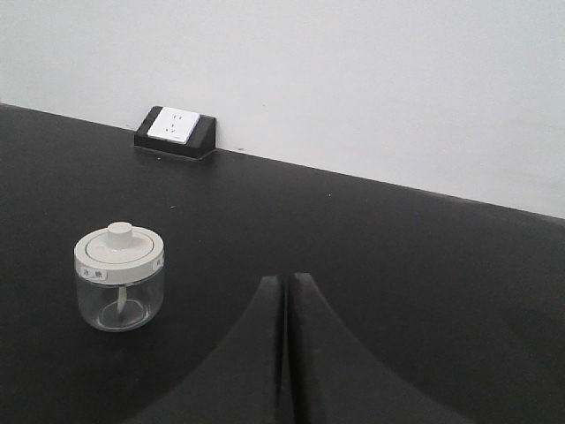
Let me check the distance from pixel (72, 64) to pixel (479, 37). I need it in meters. Around 0.844m.
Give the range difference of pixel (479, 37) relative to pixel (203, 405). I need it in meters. Roughly 0.690m farther from the camera.
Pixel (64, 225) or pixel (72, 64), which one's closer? Pretty sure it's pixel (64, 225).
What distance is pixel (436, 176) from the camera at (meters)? About 0.871m.
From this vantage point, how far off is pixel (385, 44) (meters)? About 0.796m from the camera.
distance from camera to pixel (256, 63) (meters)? Pixel (256, 63) sits about 0.875m away.
